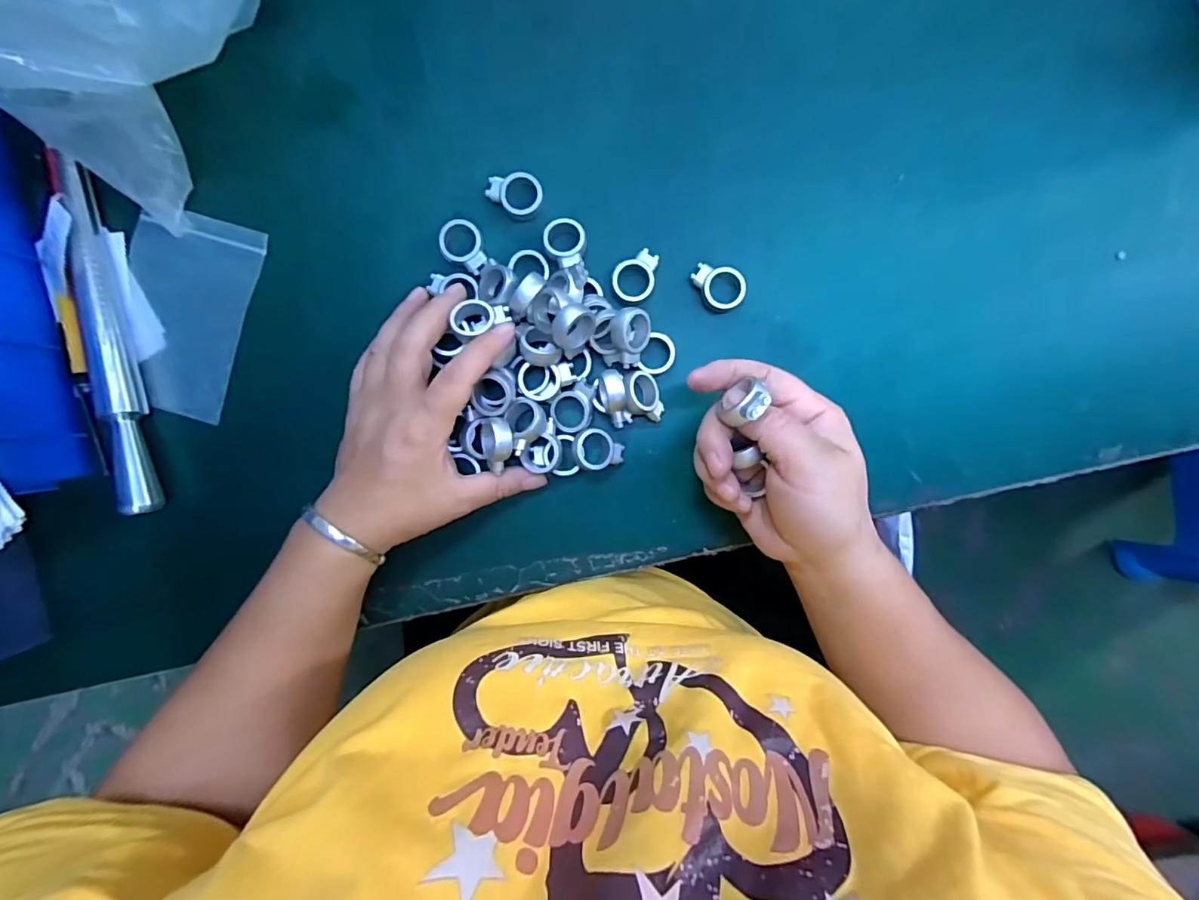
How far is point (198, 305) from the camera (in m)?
0.320
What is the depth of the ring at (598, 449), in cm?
31.8
